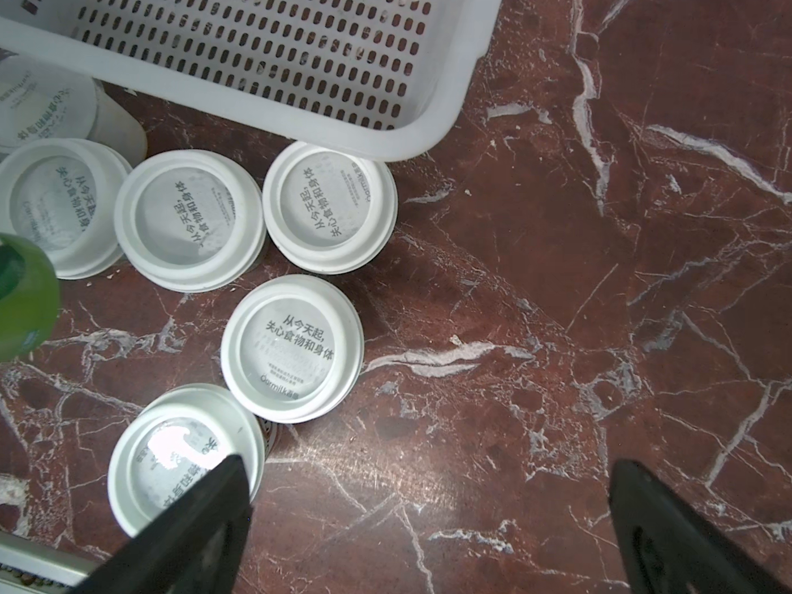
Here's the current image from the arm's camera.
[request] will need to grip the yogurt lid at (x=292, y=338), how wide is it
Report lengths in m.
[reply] roughly 0.069m
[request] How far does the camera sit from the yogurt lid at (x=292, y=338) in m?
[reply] roughly 0.202m
